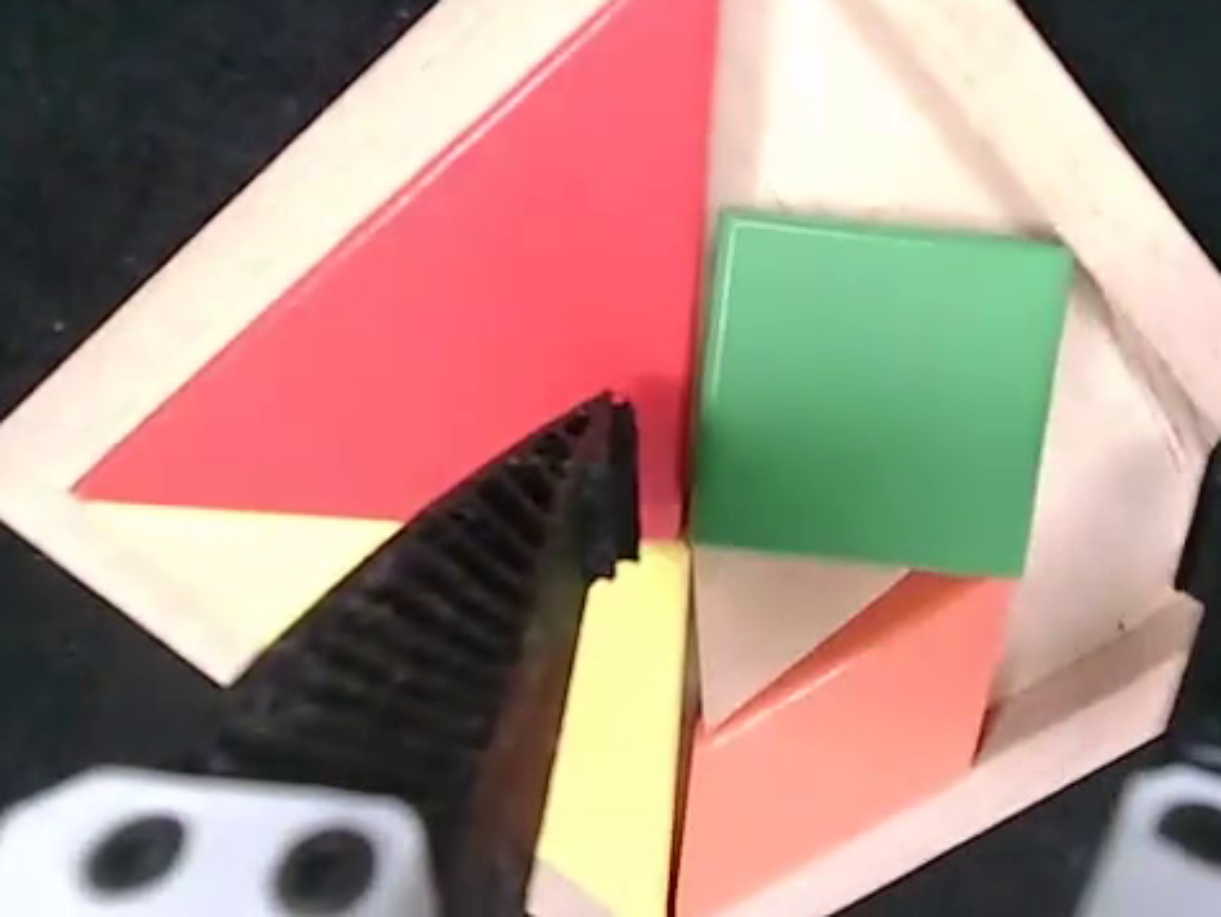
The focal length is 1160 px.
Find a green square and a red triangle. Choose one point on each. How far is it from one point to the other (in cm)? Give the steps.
Green square: at (879, 356), depth ~ 12.0 cm
Red triangle: at (519, 284), depth ~ 12.1 cm
Offset in the image plane ~ 3.8 cm
Depth offset = 12.1 - 12.0 = 0.1 cm
Straight-line distance = sqrt(offset in the image plane**2 + depth offset**2) = sqrt(3.8**2 + 0.1**2) = 3.8 cm
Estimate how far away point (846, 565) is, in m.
0.137
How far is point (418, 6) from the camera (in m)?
0.116
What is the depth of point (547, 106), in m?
0.113
